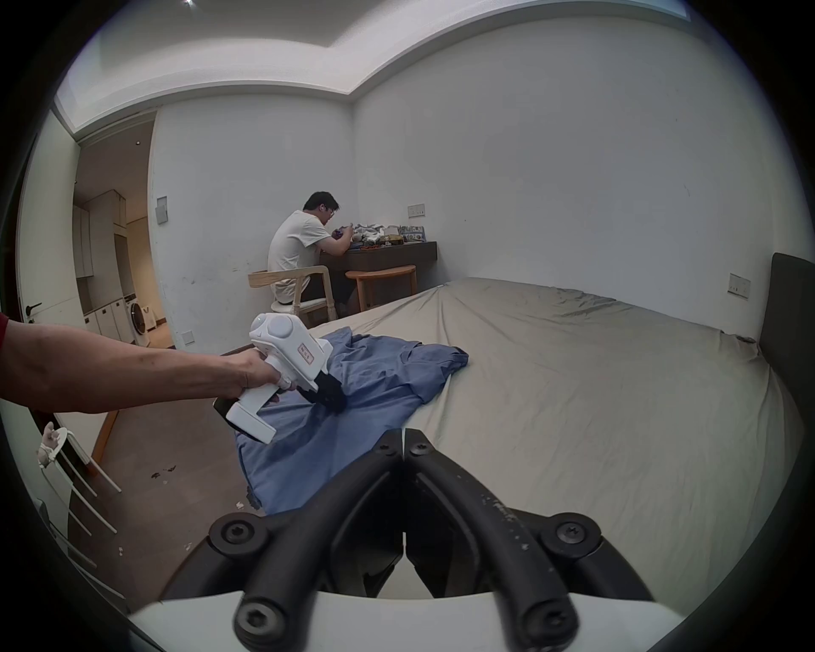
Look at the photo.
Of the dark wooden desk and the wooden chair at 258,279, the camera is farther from the dark wooden desk.
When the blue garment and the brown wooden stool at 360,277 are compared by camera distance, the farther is the brown wooden stool.
